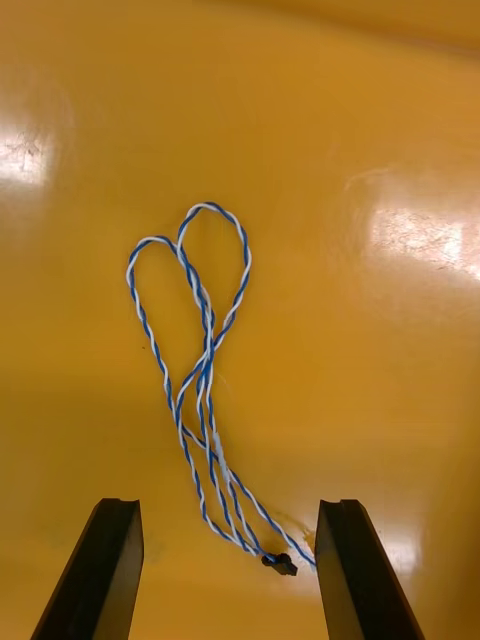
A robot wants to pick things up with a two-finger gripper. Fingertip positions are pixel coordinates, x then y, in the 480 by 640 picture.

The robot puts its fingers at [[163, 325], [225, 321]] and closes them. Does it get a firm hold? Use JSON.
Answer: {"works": false, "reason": "misses"}

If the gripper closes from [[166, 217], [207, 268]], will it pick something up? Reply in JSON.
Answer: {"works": false, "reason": "slips"}

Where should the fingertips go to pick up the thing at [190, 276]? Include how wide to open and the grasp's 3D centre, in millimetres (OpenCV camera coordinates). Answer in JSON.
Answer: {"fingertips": [[148, 261], [227, 255]], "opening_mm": 27, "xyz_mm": [-15, -21, 137]}

